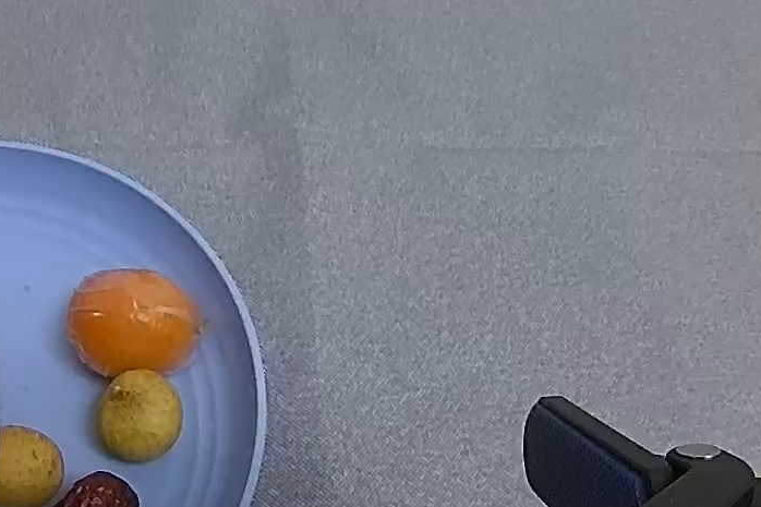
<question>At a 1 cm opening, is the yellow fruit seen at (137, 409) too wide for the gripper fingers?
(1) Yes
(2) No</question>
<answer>1</answer>
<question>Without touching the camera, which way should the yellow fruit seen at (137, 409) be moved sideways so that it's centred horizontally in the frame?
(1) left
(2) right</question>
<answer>2</answer>
